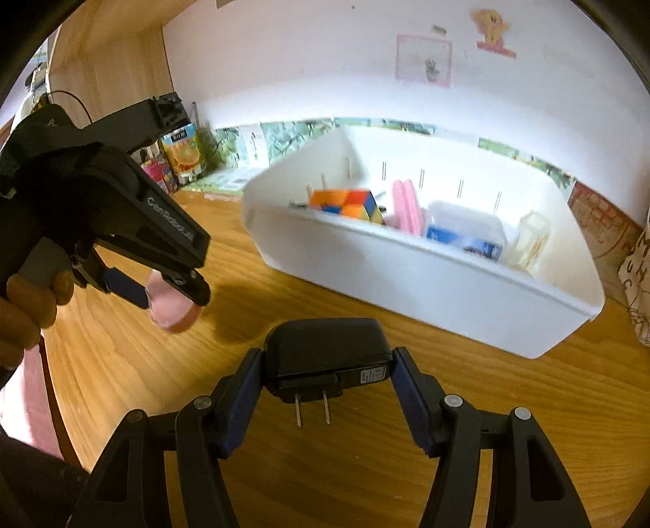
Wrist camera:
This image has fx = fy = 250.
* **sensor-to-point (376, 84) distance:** 25.5 cm
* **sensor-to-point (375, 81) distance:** 25.2 cm
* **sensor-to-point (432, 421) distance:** 6.8 cm
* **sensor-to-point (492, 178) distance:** 26.4 cm
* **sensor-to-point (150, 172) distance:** 39.0 cm
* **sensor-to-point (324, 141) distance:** 29.4 cm
